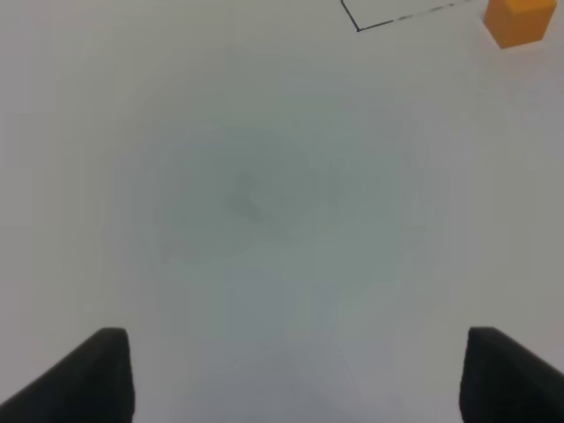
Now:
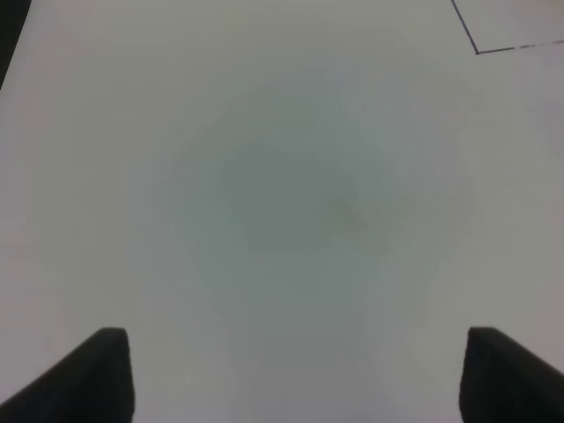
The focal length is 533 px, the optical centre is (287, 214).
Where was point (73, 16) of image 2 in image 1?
out of view
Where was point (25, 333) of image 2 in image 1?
out of view
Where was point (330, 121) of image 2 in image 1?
[224, 117]
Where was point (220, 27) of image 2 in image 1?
[93, 31]
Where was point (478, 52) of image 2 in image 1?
[359, 29]
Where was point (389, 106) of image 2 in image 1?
[280, 94]
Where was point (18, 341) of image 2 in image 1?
out of view
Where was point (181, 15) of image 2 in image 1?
[48, 22]
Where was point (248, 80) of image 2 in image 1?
[131, 85]
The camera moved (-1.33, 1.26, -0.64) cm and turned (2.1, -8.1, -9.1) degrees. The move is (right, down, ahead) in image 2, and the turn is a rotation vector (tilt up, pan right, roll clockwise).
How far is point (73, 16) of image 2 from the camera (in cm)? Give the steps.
Same point in image 1: out of view, so can't triangulate
Depth ≈ 52.7 cm
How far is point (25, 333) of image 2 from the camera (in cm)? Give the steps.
Same point in image 1: out of view, so can't triangulate
Depth ≈ 35.5 cm
